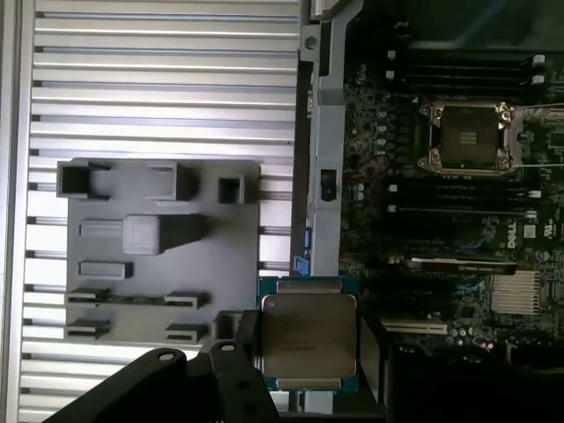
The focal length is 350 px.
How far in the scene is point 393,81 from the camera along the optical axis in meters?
0.36

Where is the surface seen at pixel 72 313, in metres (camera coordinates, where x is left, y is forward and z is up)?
(0.240, 0.393, -0.111)

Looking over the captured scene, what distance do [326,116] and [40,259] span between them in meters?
0.38

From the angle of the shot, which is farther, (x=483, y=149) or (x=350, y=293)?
(x=483, y=149)

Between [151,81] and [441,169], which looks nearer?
[441,169]

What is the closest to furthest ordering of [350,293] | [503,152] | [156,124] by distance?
[350,293]
[503,152]
[156,124]

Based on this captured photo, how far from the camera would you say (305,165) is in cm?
37.0

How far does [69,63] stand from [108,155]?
118 millimetres

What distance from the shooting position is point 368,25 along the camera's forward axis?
32.3 cm

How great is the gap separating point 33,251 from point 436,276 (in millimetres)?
456

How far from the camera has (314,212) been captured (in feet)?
0.74

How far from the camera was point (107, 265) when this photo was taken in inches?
15.13

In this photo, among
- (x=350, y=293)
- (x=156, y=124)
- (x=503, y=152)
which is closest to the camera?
(x=350, y=293)

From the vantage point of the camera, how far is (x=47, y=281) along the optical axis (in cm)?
40.2

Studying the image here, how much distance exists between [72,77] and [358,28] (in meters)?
0.32

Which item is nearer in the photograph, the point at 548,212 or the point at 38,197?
the point at 548,212

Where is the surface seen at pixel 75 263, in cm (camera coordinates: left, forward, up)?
(23.6, 39.3, -5.4)

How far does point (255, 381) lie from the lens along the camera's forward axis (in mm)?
90

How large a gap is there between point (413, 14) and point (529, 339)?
345 millimetres

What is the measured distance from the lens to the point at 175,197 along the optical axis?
13.81 inches

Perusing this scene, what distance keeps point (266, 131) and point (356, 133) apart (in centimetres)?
9.9

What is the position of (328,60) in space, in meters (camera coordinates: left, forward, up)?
(-0.031, 0.235, 0.105)

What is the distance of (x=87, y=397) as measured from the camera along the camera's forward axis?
0.263 feet
